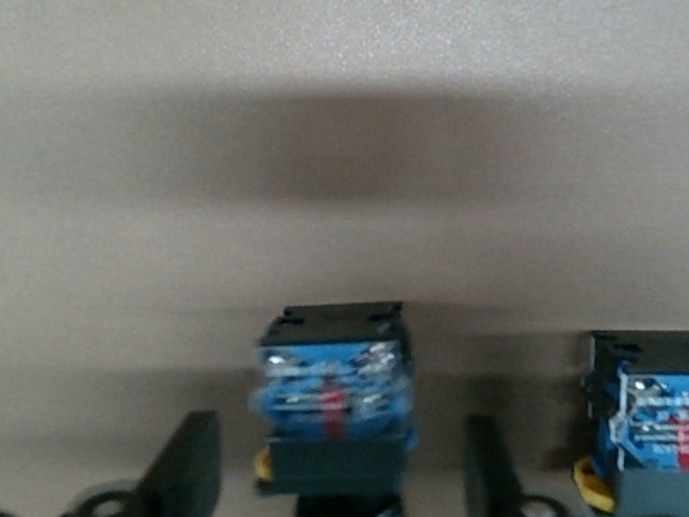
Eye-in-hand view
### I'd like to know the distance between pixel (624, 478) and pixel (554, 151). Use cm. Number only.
8.0

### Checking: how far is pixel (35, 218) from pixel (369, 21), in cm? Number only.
10.2

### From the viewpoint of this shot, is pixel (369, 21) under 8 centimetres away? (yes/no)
no

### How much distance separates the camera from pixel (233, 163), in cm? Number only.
17.2

